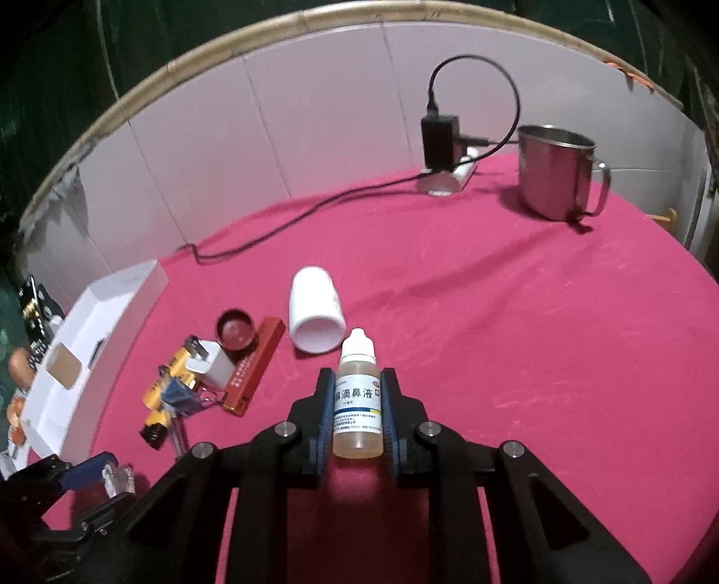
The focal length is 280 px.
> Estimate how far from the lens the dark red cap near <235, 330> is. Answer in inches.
7.0 inches
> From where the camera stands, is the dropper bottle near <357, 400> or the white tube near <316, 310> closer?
The dropper bottle
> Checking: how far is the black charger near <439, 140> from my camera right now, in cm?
26.6 centimeters
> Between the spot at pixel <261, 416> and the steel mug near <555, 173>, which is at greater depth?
The steel mug near <555, 173>
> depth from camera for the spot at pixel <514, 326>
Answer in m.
0.163 meters
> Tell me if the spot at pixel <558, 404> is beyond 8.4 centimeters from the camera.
Yes
